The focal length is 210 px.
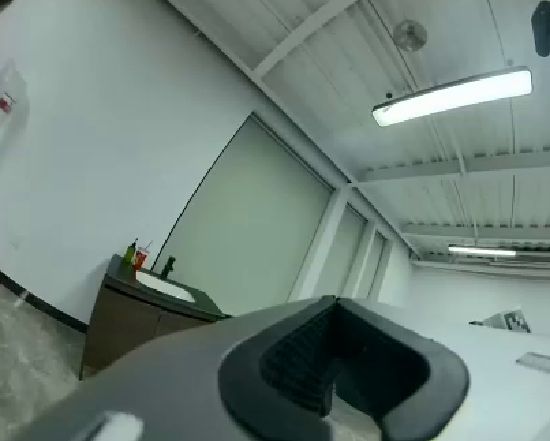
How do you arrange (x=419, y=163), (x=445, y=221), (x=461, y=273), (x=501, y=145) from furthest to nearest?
(x=461, y=273)
(x=445, y=221)
(x=419, y=163)
(x=501, y=145)

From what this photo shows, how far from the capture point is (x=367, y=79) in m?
1.454

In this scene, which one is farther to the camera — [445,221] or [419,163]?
[445,221]

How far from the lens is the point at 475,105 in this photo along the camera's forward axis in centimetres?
102.9

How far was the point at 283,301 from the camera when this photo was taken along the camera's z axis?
2596 mm

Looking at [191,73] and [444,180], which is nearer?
[191,73]

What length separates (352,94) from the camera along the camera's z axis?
1696 mm

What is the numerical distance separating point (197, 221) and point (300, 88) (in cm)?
172.1

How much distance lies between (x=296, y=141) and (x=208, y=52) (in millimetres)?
1370

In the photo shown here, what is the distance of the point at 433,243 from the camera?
3770mm

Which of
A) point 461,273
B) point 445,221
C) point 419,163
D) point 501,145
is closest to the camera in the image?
point 501,145

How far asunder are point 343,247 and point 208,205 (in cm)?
217.4

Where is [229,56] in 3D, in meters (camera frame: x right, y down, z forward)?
(-0.537, -1.570, 1.724)

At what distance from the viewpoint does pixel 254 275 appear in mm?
2370

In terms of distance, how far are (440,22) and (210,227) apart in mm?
2553

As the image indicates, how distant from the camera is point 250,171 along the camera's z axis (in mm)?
2288

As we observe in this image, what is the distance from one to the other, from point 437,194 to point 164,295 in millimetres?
3277

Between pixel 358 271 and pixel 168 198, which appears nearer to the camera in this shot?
pixel 168 198

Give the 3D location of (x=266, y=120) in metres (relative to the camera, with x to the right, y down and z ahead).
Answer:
(-0.133, -1.129, 2.241)

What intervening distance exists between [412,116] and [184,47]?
86.28 inches

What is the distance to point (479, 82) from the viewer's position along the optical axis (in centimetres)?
67.4

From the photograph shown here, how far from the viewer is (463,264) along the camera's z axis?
3.386 m

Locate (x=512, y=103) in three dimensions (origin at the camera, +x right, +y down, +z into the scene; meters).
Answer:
(1.822, -0.927, 0.766)
